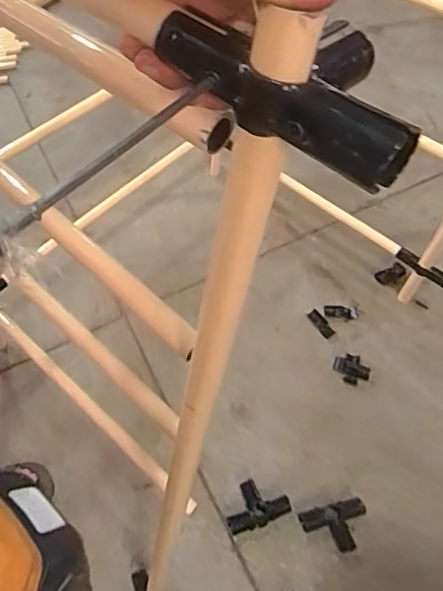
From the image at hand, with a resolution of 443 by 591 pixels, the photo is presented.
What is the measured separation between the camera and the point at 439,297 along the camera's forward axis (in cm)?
166.6

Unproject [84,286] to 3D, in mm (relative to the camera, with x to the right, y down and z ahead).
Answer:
(-390, -31, 1568)

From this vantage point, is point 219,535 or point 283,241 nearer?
point 219,535

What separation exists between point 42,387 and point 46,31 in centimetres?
116.0

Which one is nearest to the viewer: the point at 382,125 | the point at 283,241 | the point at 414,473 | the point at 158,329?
the point at 382,125

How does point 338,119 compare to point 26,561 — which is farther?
point 26,561

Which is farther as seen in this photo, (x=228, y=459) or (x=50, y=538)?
(x=228, y=459)

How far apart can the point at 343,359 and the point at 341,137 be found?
1.33 meters

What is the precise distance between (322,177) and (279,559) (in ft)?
3.28

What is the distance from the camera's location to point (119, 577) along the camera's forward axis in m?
1.23

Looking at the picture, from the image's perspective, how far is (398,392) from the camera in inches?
60.11

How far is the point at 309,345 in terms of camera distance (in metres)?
1.55

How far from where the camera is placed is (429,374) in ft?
5.13

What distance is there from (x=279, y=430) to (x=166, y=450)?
0.875 feet

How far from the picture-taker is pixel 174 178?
177.1cm

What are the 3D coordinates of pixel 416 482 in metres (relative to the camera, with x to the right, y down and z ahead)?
(0.411, 0.383, 1.427)

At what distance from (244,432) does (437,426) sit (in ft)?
1.51

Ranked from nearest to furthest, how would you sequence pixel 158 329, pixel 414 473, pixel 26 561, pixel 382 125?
pixel 382 125, pixel 26 561, pixel 158 329, pixel 414 473

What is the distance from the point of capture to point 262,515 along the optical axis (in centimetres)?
131.6

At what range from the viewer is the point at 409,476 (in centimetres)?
142.9

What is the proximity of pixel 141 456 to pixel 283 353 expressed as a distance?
20.73 inches

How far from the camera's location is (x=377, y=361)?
5.118ft

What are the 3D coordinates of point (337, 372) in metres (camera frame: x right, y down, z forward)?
(0.274, 0.172, 1.521)
